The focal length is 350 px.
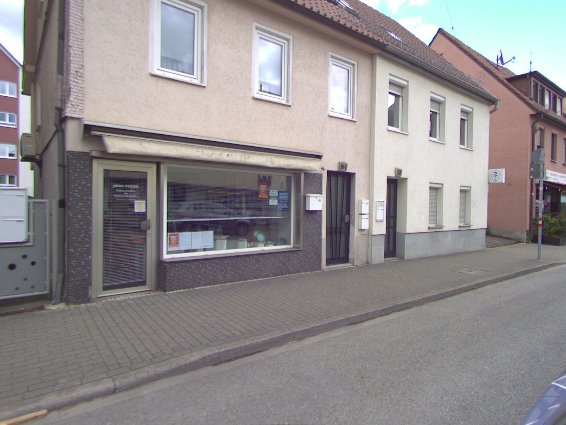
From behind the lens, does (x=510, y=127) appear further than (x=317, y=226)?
Yes

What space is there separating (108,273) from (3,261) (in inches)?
126

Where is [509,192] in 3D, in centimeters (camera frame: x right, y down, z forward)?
(1031, -86, 1606)

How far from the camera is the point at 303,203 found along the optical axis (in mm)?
7478

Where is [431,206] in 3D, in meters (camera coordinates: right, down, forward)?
(4.49, -0.17, 10.66)

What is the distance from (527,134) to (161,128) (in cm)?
1622

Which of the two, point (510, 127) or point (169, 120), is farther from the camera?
point (510, 127)

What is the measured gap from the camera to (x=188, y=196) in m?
12.2

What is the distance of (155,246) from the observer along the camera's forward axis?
587 centimetres

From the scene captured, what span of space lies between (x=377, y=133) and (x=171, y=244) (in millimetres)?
5606

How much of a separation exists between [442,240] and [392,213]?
7.47ft

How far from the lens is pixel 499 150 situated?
1632 cm

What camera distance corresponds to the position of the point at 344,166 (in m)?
8.04

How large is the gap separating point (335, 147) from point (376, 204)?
6.08ft

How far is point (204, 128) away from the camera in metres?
6.03

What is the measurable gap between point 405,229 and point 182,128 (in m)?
6.63

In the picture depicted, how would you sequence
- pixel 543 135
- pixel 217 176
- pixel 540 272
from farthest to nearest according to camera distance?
1. pixel 543 135
2. pixel 217 176
3. pixel 540 272

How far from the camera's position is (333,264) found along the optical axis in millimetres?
8127

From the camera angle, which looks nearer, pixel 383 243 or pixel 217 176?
pixel 383 243

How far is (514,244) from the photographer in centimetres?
1391

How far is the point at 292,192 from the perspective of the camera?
7.61m

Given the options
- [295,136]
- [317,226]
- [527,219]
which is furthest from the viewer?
[527,219]

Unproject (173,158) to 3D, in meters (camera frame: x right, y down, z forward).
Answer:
(-1.80, -0.85, 5.73)
